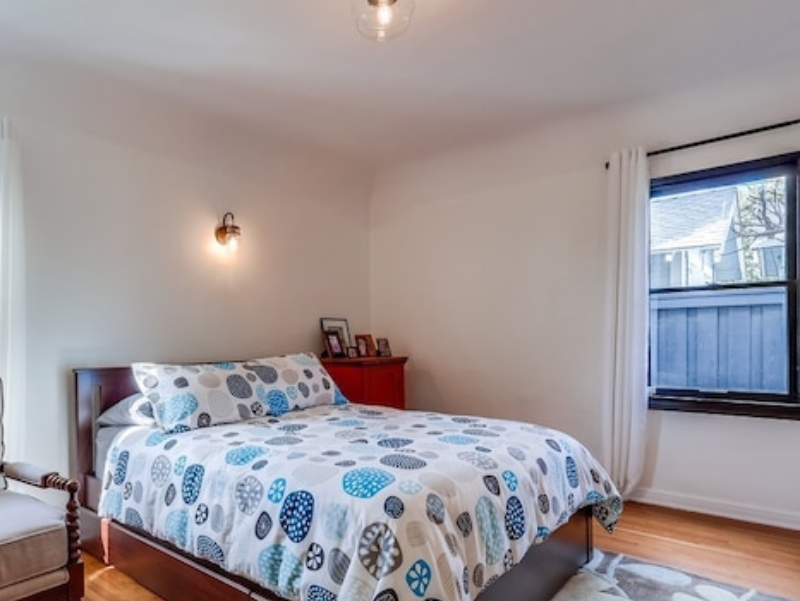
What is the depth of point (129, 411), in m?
2.773
